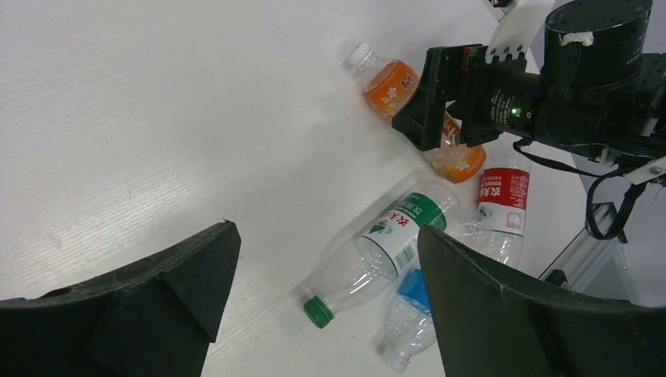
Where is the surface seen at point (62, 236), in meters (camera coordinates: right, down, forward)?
(-0.242, 0.039, 0.297)

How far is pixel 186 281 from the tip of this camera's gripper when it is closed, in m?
0.064

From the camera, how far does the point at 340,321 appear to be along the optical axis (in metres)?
0.408

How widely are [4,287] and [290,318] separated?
253mm

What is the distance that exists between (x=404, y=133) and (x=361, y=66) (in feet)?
0.372

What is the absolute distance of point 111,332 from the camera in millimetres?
68

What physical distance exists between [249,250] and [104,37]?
0.248m

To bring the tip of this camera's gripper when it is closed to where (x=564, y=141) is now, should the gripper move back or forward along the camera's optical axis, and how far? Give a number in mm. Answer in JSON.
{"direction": "forward", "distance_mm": 121}

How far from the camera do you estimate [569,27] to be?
0.222 m

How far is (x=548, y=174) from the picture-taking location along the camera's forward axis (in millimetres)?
594

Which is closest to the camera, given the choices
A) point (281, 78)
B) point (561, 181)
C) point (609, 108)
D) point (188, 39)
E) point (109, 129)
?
point (609, 108)

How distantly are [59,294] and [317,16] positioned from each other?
41.6 centimetres

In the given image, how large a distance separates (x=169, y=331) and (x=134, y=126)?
0.296m

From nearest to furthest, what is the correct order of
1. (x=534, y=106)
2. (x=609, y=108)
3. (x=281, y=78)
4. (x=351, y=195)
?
(x=609, y=108) < (x=534, y=106) < (x=281, y=78) < (x=351, y=195)

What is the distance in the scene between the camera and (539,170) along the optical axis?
0.584m

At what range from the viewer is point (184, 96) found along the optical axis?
13.61 inches

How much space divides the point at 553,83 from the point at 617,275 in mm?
627

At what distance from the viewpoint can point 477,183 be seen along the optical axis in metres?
0.515

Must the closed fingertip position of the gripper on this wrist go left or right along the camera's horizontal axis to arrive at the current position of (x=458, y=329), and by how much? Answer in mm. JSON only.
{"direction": "right", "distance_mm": 40}

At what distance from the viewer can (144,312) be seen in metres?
0.079

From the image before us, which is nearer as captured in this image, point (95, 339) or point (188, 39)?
point (95, 339)

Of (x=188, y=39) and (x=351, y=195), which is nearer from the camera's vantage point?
(x=188, y=39)

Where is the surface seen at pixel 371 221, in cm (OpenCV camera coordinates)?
(4.3, 3.7, 43.3)

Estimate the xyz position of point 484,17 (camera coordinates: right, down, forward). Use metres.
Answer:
(0.237, -0.282, 0.544)

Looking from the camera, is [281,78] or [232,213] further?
[281,78]

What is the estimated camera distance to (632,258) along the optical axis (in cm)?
69.7

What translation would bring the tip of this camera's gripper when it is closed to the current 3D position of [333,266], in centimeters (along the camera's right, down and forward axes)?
(0.0, 7.2, 25.8)
